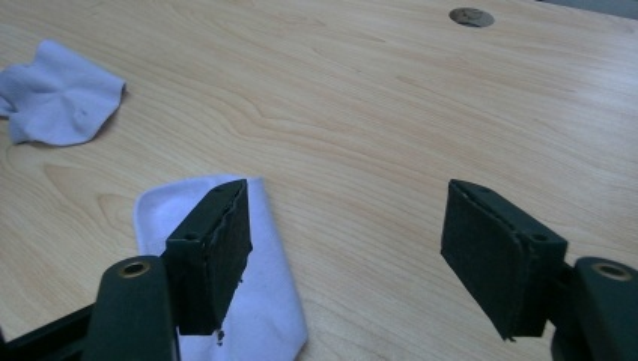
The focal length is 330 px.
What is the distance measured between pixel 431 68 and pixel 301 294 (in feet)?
0.78

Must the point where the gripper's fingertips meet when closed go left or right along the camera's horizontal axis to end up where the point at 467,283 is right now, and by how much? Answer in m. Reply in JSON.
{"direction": "right", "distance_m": 0.031}

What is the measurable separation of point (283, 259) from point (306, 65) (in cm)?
19.7

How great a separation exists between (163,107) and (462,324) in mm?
261

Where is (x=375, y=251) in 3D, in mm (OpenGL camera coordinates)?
(32, -40, -184)

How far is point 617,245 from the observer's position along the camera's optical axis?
0.609 ft

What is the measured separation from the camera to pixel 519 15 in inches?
14.53

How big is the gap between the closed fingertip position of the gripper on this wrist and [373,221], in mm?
90

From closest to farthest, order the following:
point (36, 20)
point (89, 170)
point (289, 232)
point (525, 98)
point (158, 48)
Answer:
point (289, 232), point (89, 170), point (525, 98), point (158, 48), point (36, 20)

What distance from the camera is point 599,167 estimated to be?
0.731ft

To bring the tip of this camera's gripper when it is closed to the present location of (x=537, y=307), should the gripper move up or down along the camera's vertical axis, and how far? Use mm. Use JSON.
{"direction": "down", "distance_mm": 20}

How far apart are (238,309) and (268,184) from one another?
0.08 m

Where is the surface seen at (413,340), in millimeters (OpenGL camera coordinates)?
(45, -76, -154)

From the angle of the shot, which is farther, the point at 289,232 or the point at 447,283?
the point at 289,232

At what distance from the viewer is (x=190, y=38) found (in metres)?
0.34

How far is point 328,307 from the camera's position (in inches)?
6.48

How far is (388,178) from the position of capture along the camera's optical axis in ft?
0.72

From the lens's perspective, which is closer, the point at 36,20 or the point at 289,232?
the point at 289,232

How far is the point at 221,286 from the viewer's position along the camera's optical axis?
0.08 metres

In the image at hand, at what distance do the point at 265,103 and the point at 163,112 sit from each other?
83mm

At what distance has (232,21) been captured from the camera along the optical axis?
1.195 feet

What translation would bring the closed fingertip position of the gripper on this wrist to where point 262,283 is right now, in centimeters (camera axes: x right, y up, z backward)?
(-3.8, -4.8, -5.9)

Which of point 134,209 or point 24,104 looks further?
point 24,104

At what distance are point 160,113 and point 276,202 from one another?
0.13 metres

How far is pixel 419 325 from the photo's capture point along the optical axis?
159mm

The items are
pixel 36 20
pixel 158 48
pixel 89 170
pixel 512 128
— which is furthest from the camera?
pixel 36 20

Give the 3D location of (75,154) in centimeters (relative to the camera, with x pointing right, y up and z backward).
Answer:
(-17.5, 1.9, -23.5)
